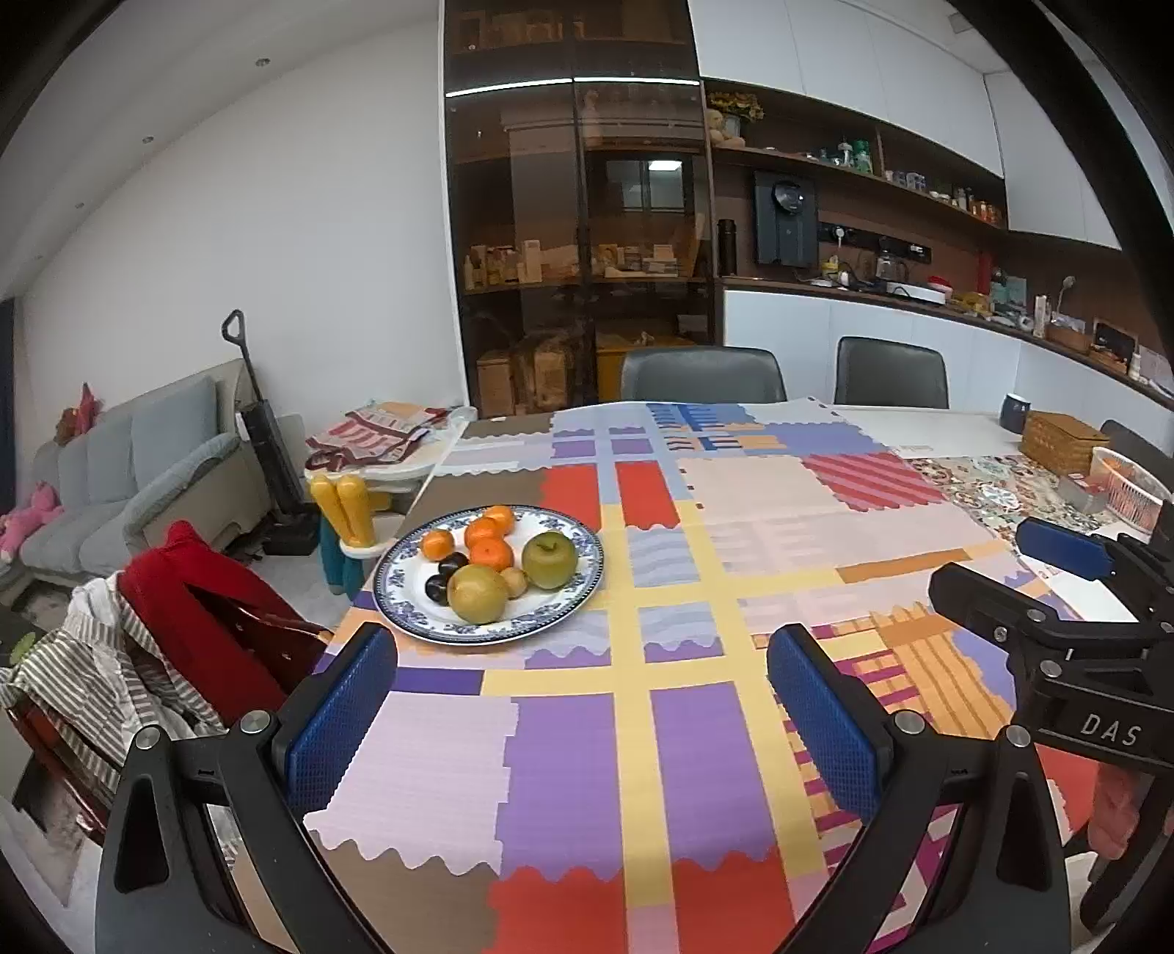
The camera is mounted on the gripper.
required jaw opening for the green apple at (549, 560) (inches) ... 2
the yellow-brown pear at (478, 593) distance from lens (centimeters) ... 33
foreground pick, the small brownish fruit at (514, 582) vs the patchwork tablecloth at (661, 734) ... patchwork tablecloth
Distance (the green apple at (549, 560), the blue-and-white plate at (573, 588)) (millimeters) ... 34
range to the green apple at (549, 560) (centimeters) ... 36
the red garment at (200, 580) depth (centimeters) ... 36
